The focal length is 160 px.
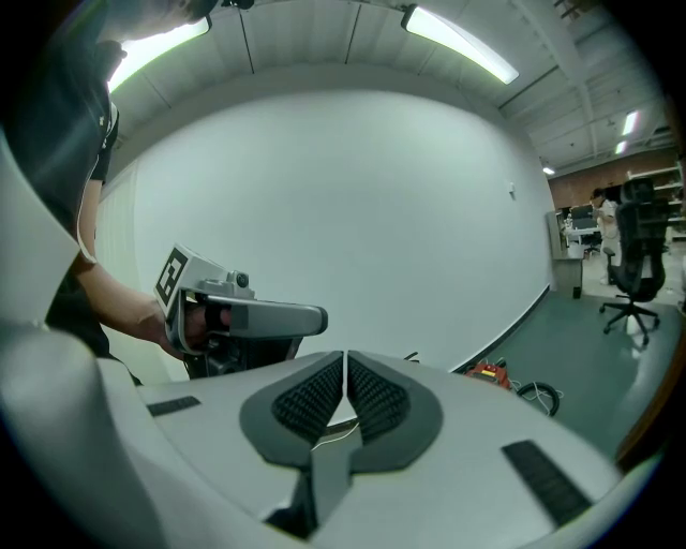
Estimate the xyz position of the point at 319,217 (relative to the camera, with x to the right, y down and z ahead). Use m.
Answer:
(-0.112, -0.269, 0.758)

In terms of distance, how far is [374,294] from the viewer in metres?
0.812

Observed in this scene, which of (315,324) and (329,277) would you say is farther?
(329,277)

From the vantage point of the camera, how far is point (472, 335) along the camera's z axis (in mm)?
946

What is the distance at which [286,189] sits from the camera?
72.6cm

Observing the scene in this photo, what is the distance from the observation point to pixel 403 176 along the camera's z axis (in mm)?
823

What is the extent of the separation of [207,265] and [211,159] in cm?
101.4

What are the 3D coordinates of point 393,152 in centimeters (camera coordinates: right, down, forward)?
(30.6, -71.6, 81.0)

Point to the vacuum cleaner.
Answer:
[490,371]

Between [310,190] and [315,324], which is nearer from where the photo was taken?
[315,324]

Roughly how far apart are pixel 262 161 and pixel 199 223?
463 mm

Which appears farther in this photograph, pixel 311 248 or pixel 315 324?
pixel 311 248

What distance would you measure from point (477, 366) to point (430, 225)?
2.602 feet

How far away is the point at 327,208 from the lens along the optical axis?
0.762m

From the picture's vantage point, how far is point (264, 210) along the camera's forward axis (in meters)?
0.713

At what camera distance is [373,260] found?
0.806 meters

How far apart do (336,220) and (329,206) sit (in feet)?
0.257

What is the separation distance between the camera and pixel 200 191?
0.648m
